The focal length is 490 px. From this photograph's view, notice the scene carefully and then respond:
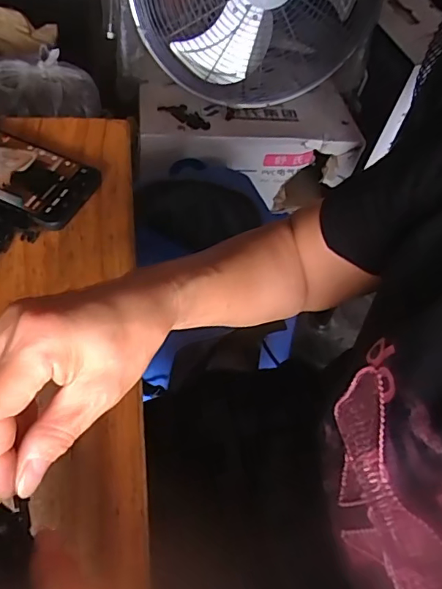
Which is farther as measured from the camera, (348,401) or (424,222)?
(348,401)

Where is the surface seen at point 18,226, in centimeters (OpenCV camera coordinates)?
(-16.6, -5.6, 38.4)

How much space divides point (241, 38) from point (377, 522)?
78.1 centimetres

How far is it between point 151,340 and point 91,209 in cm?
21.1

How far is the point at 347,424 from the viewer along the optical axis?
0.295 m

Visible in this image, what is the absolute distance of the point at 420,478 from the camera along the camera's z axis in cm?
25.1

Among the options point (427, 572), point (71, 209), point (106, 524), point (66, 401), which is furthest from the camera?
point (71, 209)

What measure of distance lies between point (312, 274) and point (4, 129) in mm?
317

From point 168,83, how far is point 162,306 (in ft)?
2.673

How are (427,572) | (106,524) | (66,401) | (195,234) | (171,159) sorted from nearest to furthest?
1. (66,401)
2. (427,572)
3. (106,524)
4. (195,234)
5. (171,159)

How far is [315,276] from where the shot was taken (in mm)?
390

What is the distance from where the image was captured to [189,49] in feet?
2.890

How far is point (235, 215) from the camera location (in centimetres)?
73.2

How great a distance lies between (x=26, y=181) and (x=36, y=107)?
44.1 cm

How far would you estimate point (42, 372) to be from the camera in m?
0.210

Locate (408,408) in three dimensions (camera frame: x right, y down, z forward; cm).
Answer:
(8.7, 5.2, 24.5)

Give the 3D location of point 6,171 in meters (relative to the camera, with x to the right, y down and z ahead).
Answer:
(-0.191, -0.110, 0.412)

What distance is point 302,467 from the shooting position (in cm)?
39.6

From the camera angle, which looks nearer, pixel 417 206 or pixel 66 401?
pixel 66 401

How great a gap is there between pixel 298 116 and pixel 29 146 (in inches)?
25.44

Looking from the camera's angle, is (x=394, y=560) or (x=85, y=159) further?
(x=85, y=159)

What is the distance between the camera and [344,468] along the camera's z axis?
1.148ft

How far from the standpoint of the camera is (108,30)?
1029 mm
